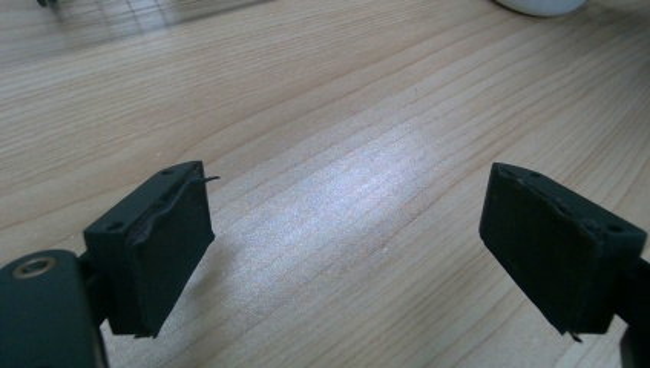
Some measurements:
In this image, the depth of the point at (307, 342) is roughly 106 mm.
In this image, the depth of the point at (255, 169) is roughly 133 mm.
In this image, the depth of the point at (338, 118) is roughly 151 mm.
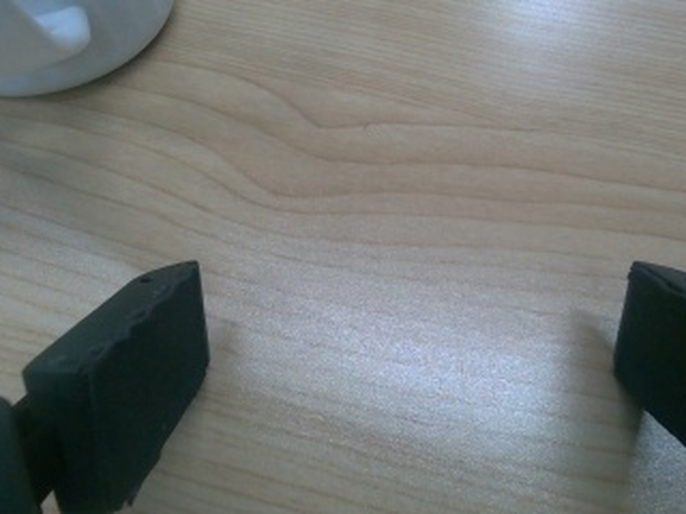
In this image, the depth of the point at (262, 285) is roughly 111 mm.
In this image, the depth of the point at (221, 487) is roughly 93 mm.
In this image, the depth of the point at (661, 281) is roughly 73 mm.
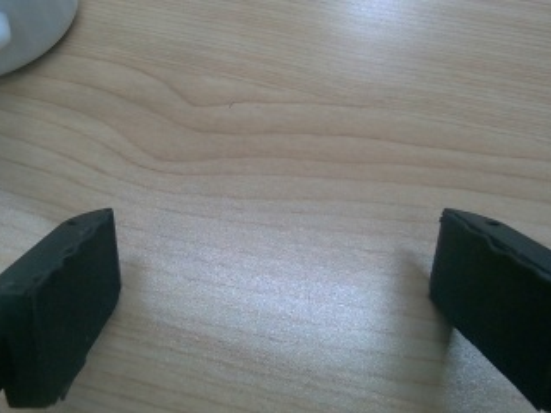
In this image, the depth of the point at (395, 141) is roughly 130 mm.
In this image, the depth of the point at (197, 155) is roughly 121 mm.
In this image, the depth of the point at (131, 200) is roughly 112 mm.
